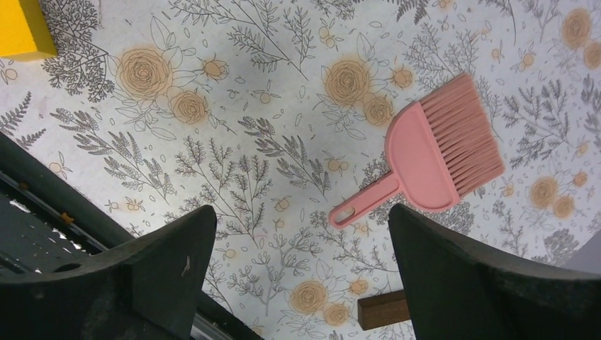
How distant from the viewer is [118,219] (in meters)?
0.263

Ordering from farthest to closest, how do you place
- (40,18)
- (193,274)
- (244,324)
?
(244,324) > (40,18) > (193,274)

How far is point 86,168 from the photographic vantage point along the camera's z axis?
24.9 centimetres

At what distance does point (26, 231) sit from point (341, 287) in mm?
289

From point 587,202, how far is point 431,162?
0.242 meters

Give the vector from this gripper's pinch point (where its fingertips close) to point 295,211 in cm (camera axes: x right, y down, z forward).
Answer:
(-0.6, 1.8, 14.8)

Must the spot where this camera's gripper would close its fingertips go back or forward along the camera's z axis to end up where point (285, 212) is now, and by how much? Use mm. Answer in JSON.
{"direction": "forward", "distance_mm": 146}

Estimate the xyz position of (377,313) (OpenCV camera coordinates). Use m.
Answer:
(0.079, 0.150, 0.327)

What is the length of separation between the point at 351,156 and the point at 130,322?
24.5cm

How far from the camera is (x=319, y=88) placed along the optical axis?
0.911 ft

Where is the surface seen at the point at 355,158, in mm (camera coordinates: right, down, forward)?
(51, -15, 300)

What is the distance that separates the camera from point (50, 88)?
23.2cm

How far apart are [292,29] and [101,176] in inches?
7.96

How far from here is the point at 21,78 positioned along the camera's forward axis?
0.226 meters

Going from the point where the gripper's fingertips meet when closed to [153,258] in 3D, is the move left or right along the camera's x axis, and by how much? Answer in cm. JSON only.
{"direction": "left", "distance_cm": 4.3}

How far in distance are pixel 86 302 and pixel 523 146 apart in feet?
1.342

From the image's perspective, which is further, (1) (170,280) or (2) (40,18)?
(2) (40,18)

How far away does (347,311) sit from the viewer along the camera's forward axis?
33.5 cm

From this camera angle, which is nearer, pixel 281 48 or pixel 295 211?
pixel 281 48

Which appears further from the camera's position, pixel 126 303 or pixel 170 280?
pixel 170 280

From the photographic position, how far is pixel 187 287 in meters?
0.114

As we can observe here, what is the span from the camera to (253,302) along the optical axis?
0.308 m

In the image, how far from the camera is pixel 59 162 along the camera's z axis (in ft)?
0.799

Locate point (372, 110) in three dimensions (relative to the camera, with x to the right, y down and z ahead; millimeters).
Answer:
(66, -60, 293)

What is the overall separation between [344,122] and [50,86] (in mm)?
240

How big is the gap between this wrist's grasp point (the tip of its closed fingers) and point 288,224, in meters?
0.153

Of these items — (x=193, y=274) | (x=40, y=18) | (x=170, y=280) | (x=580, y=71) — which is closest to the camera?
(x=170, y=280)
